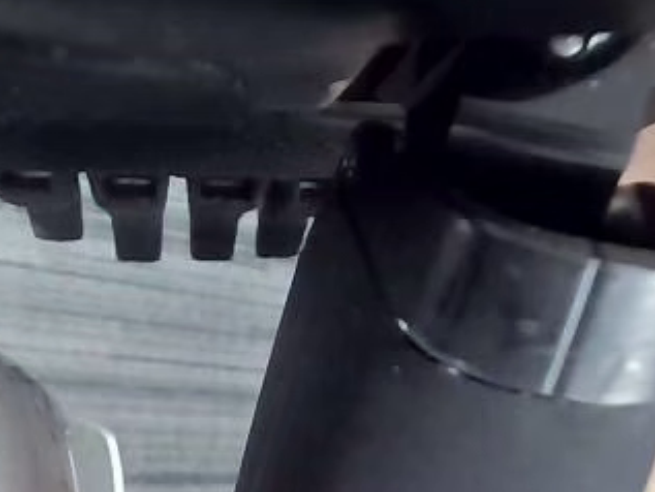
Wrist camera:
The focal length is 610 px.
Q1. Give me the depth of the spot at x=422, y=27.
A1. 0.050 m

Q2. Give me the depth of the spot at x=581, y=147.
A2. 0.055 m

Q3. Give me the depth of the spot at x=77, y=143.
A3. 0.078 m

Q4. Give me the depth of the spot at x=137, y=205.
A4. 0.131 m

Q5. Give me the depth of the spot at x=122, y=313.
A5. 0.496 m

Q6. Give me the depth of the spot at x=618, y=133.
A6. 0.057 m

